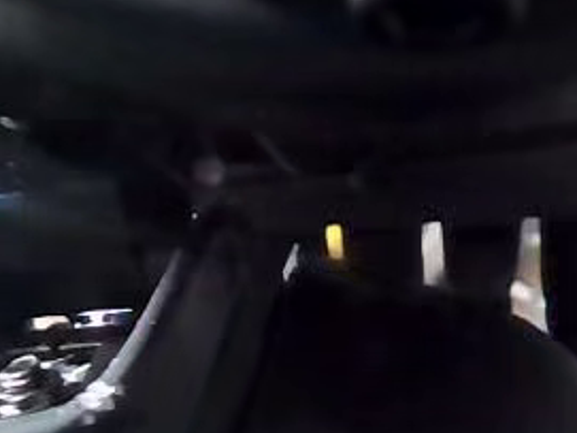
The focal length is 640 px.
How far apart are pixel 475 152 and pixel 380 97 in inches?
0.44

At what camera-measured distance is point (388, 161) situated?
0.061m

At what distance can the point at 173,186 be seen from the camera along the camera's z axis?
2.47 inches

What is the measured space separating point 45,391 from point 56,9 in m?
0.030

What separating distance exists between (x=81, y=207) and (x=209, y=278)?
0.013 meters

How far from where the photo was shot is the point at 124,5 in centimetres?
5.4

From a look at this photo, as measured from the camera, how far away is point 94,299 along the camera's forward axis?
0.063 m

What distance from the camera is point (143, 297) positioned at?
63mm

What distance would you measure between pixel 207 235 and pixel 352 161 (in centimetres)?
1.5

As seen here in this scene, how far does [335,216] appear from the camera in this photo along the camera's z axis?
66mm

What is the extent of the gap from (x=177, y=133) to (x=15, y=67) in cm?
1.4

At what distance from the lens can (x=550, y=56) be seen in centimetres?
5.3

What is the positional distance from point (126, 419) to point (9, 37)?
0.106 feet

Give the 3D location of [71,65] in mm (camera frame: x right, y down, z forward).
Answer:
(-17, -12, 58)

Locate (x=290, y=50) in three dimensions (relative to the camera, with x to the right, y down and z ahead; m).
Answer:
(0.000, -0.013, 0.054)

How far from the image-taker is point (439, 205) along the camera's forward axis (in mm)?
66

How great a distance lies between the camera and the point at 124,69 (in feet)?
0.188

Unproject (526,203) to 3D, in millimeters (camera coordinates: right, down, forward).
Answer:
(25, -1, 66)
